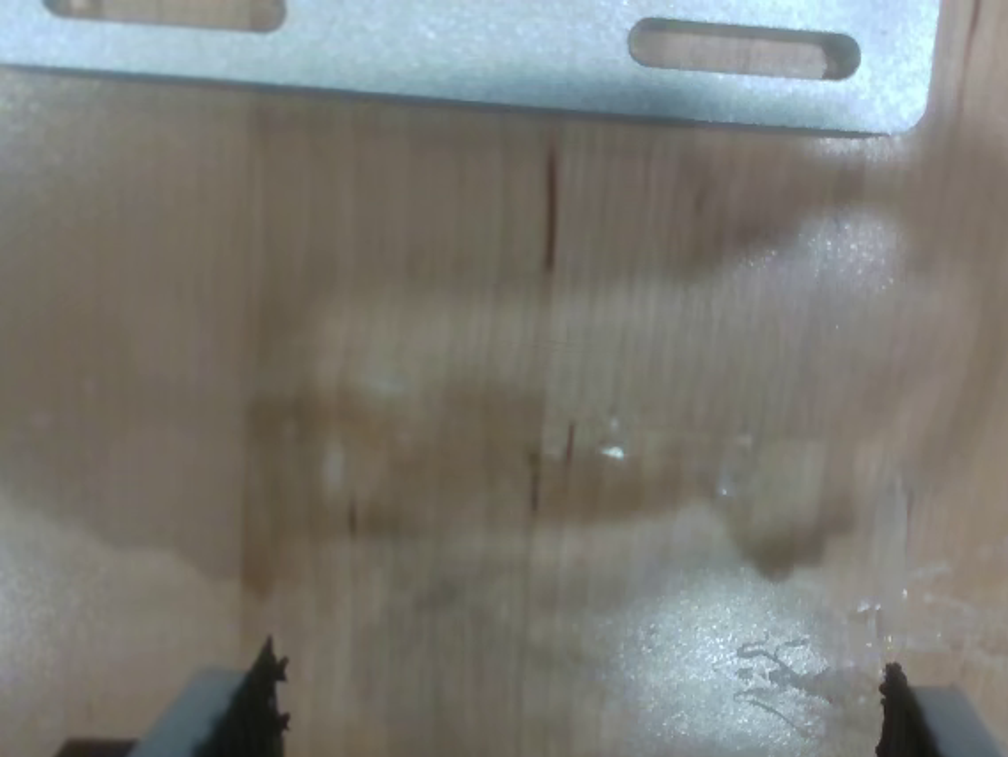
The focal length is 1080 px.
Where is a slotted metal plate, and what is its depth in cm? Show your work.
Position in the image: (479, 64)
Endpoints: (22, 66), (930, 66)
Apparent size = 930 - 22 = 908 px
Real size ~ 12.3 cm
Distance from the camera = focal length * real size / apparent size = 1080 * 12.3 / 908 = 14.6 cm
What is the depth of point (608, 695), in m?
0.176
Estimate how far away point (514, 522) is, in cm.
16.8
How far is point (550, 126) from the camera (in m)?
0.154
